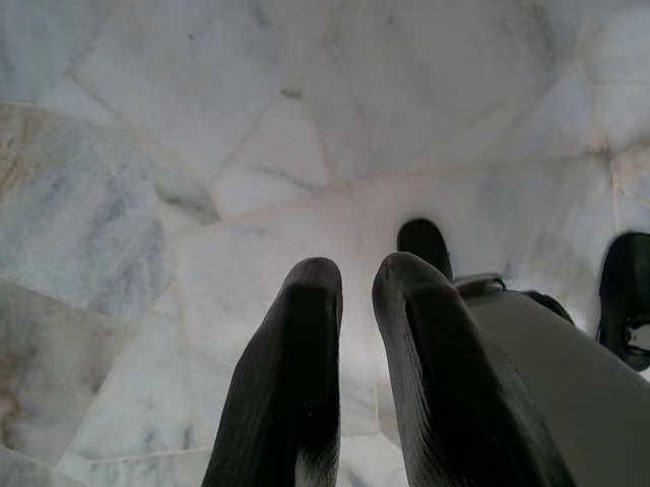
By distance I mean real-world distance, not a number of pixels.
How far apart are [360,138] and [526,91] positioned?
252mm

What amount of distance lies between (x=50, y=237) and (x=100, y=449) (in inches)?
15.86

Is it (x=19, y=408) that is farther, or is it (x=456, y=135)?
(x=19, y=408)

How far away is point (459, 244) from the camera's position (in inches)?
25.12

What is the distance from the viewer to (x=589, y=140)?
0.60 metres

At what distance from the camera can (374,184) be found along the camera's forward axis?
0.65 meters

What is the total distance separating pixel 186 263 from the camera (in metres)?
0.71

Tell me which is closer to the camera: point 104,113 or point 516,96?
point 516,96

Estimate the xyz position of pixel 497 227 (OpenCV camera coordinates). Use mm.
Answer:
(253, -22, 629)

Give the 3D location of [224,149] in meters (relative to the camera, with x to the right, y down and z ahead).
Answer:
(-0.171, -0.151, 0.676)

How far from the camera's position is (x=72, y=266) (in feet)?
2.43

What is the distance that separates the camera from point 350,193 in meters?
0.65

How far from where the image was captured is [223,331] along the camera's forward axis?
70.9 cm

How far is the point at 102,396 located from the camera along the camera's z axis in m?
0.76

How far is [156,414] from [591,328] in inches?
29.01

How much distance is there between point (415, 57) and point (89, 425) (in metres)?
0.86

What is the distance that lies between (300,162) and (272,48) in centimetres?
18.3

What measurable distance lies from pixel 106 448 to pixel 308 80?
0.75 meters

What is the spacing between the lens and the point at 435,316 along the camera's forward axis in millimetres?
68

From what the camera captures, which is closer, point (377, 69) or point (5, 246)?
point (377, 69)

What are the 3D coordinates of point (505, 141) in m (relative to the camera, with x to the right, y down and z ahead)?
(0.260, -0.150, 0.617)
